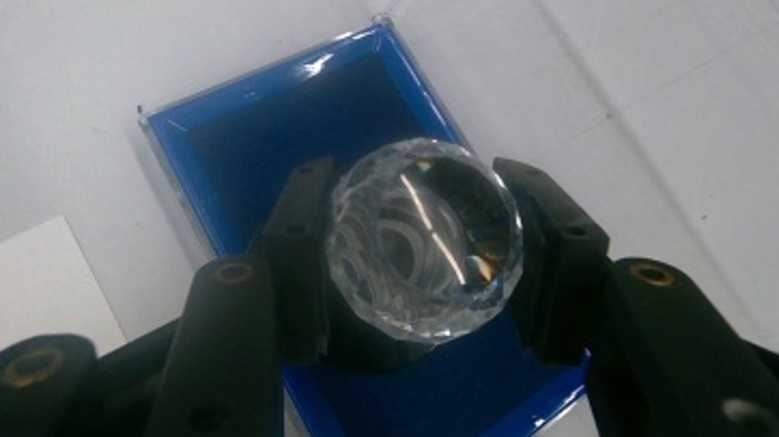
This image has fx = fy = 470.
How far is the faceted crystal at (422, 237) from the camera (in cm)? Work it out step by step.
Actual span ~ 3.7 cm
Edge pixels: (422, 141), (422, 341)
Apparent span = 341 - 141 = 200 px
Depth = focal length * actual span / apparent span = 470 * 3.7 / 200 = 8.7 cm
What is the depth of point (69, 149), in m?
0.143
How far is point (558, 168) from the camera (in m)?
0.175
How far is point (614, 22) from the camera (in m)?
0.202
